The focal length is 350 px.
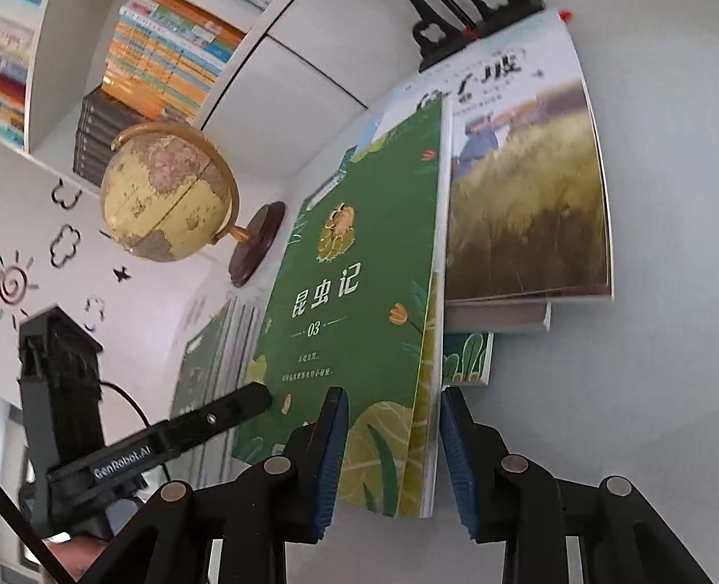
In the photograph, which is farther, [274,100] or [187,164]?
[274,100]

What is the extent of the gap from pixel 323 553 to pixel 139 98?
2.185ft

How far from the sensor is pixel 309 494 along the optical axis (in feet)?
0.228

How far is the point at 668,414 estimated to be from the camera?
6.9cm

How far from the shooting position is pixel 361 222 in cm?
19.4

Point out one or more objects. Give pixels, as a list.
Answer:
- bookshelf (156,36)

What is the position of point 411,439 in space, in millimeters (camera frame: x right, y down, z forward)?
(16, 48, 107)

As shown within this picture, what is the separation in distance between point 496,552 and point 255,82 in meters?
0.518

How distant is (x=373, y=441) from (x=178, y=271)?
1.937 m

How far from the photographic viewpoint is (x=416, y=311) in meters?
0.131

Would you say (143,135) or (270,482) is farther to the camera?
(143,135)

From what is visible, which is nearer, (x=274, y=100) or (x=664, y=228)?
(x=664, y=228)

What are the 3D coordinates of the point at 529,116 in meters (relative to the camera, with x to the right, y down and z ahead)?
(0.079, -0.086, 0.139)

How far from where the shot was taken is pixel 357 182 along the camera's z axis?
22.1 cm

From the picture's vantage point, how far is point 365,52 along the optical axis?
352 millimetres

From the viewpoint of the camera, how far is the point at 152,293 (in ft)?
5.333

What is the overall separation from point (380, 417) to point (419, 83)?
255 mm

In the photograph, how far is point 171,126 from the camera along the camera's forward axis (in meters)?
0.346
